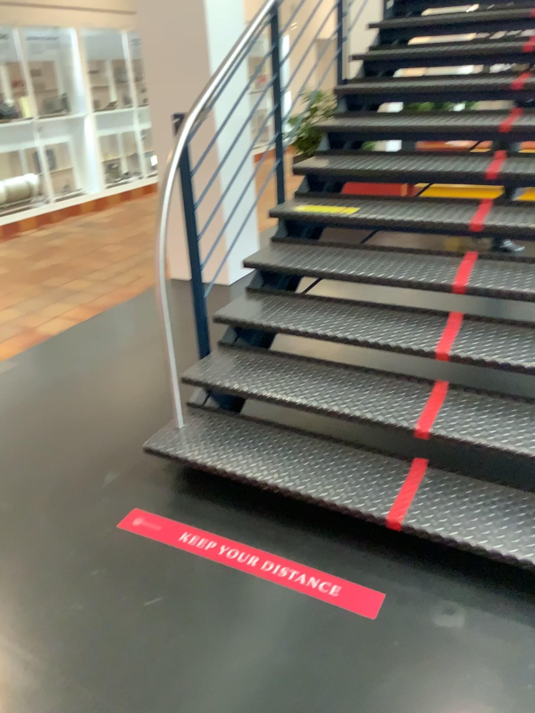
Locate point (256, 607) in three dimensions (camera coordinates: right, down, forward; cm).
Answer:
(-3, 78, 178)

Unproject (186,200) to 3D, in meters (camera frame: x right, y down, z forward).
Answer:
(-0.30, -0.56, 2.21)

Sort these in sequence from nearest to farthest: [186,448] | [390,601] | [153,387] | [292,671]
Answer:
[292,671]
[390,601]
[186,448]
[153,387]

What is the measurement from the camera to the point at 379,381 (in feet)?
7.81

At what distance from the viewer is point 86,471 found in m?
2.46

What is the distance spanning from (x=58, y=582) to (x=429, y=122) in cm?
277

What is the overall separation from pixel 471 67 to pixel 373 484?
257cm

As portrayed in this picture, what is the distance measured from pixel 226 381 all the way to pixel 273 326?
0.38m

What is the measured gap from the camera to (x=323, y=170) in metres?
3.12

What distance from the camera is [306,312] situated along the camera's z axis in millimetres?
2584

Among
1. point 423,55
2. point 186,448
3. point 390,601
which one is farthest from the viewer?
point 423,55

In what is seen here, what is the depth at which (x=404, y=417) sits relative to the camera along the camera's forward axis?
210 centimetres

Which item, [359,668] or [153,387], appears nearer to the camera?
[359,668]

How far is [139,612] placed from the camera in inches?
70.5

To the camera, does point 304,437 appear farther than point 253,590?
Yes

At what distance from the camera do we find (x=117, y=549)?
6.70 feet

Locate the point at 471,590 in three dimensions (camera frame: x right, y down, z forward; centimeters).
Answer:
(63, 74, 180)

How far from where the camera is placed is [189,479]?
7.82ft

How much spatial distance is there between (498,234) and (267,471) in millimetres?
1483

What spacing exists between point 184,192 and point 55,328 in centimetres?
203

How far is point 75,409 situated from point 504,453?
1.97 meters

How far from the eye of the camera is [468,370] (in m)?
2.39

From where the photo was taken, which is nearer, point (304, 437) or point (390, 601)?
point (390, 601)
